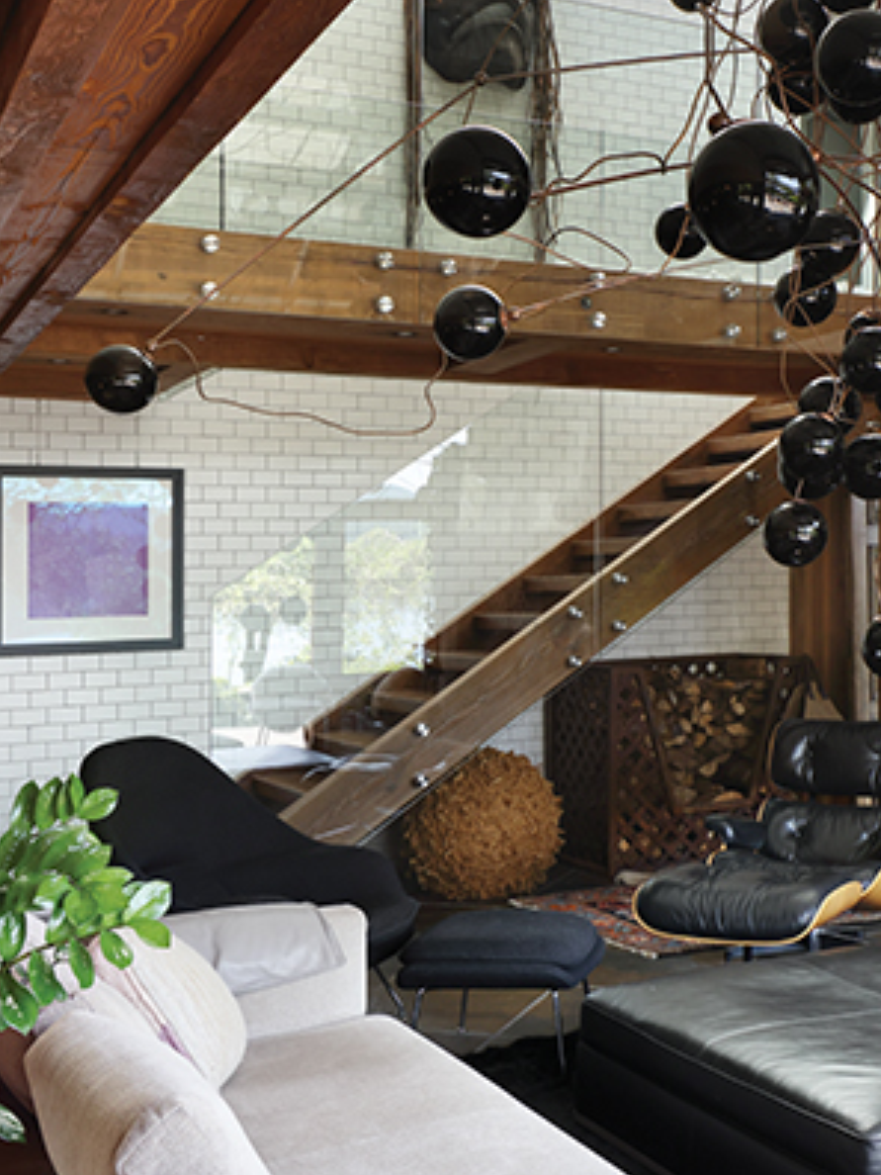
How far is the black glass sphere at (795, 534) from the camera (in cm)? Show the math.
Opposite edges: (795, 498), (795, 568)
Actual span ≈ 16.0 cm
Span in the image = 568 - 498 = 70 px
Focal length ≈ 1480 px
Distance from the camera = focal length · actual span / span in the image = 1480 · 16.0 / 70 = 338.3 cm
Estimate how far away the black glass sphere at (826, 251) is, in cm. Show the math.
Opposite edges: (830, 207), (830, 280)
Actual span ≈ 13.6 cm
Span in the image = 280 - 207 = 73 px
Distance from the camera = focal length · actual span / span in the image = 1480 · 13.6 / 73 = 275.7 cm
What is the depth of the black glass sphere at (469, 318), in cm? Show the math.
Opposite edges: (469, 283), (469, 361)
Actual span ≈ 15.8 cm
Span in the image = 361 - 283 = 78 px
Distance from the camera = focal length · actual span / span in the image = 1480 · 15.8 / 78 = 299.8 cm
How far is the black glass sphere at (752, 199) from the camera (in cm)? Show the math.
Opposite edges: (752, 120), (752, 262)
Actual span ≈ 19.6 cm
Span in the image = 262 - 120 = 142 px
Distance from the camera = focal length · actual span / span in the image = 1480 · 19.6 / 142 = 204.3 cm
